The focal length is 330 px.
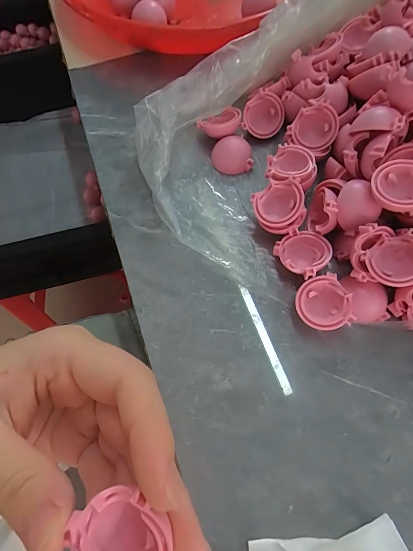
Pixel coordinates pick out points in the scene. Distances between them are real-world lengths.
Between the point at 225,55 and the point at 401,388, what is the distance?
231mm

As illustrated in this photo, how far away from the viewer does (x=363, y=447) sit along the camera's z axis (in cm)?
16.3

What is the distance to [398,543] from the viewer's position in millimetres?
139

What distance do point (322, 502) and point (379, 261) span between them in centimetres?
12.4

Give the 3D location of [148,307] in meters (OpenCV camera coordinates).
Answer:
(-0.035, 0.019, 0.194)

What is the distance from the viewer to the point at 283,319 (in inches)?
7.47

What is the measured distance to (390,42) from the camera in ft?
0.70

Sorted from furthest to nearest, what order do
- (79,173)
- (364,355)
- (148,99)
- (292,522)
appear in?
(79,173) > (148,99) > (364,355) > (292,522)

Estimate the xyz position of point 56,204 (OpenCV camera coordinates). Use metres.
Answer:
(-0.262, -0.124, 0.570)

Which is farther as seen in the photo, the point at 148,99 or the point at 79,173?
the point at 79,173

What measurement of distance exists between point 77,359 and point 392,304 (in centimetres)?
16.4

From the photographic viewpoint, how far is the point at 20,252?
41.6cm

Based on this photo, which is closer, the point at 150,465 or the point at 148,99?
the point at 150,465

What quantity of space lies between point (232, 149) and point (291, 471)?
19.7 cm

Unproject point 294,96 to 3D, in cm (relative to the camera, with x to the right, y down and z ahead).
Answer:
(6.2, -12.5, 22.8)

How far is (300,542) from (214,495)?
1.67 inches

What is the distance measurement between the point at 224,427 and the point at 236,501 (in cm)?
3.2

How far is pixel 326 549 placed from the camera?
143mm

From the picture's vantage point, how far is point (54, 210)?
1.857 feet

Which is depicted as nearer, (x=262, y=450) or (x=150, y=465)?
(x=150, y=465)

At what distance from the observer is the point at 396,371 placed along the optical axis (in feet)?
0.58

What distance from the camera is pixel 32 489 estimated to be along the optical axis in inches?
4.06

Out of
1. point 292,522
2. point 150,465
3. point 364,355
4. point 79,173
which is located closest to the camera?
point 150,465
